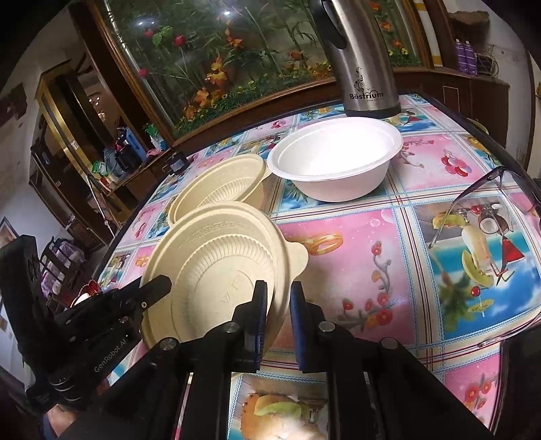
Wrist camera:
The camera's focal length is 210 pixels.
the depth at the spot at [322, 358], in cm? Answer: 6.7 centimeters
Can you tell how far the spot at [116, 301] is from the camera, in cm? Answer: 14.1 centimeters
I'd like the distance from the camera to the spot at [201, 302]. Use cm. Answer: 18.1 centimeters
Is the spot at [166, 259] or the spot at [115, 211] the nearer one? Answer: the spot at [166, 259]
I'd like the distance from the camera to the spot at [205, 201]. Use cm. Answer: 31.3 centimeters
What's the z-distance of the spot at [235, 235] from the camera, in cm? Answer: 18.4 centimeters
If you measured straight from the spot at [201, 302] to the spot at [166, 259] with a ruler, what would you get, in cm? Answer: 5.4 centimeters
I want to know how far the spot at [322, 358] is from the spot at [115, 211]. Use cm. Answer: 264.2 centimeters
